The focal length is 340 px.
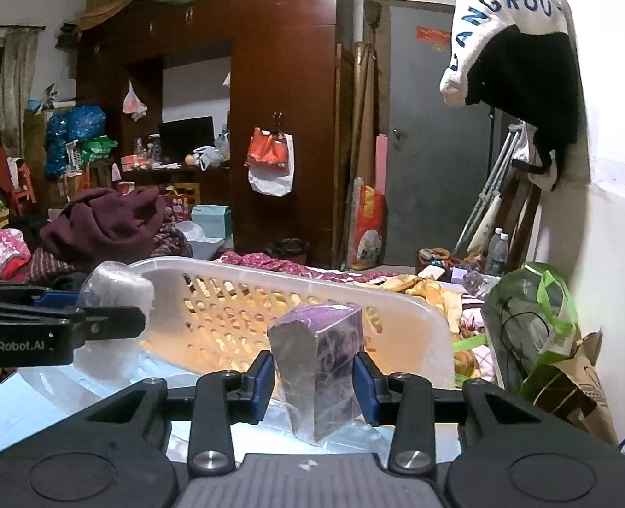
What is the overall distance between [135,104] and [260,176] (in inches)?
61.07

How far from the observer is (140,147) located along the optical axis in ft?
9.22

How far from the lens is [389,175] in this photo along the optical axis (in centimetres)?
243.3

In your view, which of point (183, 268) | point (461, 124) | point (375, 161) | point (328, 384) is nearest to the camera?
point (328, 384)

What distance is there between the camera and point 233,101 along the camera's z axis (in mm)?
2268

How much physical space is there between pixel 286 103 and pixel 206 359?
2.16 m

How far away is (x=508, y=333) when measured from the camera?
76.9cm

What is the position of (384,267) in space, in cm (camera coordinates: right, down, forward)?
(52.8, 9.7, 249.0)

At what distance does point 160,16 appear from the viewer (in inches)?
85.01

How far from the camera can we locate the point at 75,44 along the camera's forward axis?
2524 mm

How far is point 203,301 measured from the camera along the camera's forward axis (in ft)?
1.04

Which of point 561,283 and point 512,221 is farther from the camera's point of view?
point 512,221

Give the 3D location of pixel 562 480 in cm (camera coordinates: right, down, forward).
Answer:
(4.4, 3.9, 3.8)

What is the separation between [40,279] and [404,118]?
2.32m

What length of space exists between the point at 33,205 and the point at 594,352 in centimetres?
403.6

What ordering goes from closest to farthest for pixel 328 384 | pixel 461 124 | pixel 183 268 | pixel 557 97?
pixel 328 384, pixel 183 268, pixel 557 97, pixel 461 124

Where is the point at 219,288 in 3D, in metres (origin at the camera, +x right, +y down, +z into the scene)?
(-0.087, 0.032, 0.311)

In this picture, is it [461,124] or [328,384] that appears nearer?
[328,384]

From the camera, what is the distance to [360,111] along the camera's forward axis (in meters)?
2.34

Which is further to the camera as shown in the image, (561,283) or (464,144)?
(464,144)

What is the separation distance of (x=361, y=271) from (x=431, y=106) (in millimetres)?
1315

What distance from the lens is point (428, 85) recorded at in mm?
2130

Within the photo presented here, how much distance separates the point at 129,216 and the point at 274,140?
150.4 centimetres
